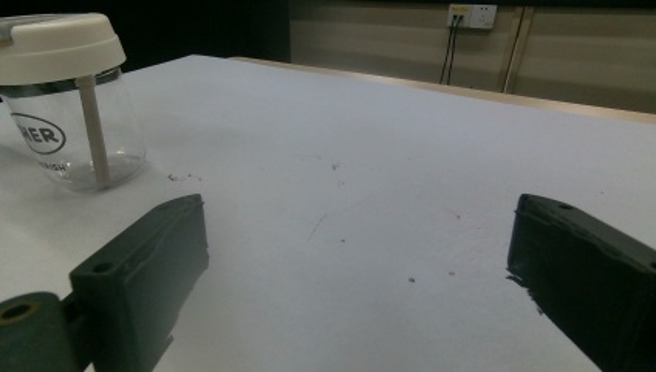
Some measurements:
depth from camera for the jar @ (68, 101)
=> 8.5 inches
Distance from camera: which is greater, the spot at (365, 310) or the spot at (399, 22)?
=> the spot at (399, 22)
In terms of depth, which comes first from the camera: the spot at (243, 154) or the spot at (304, 347)?
=> the spot at (304, 347)
